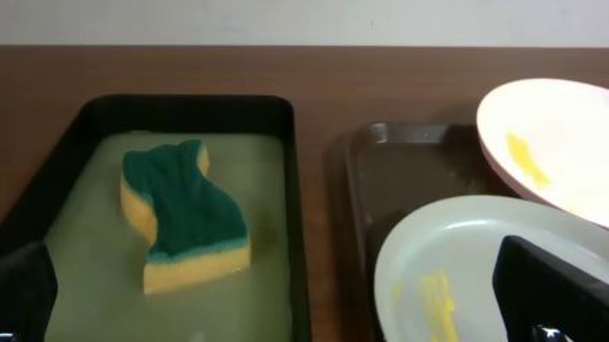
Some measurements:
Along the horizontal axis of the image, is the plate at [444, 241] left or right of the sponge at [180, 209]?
right
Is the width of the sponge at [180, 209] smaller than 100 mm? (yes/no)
yes
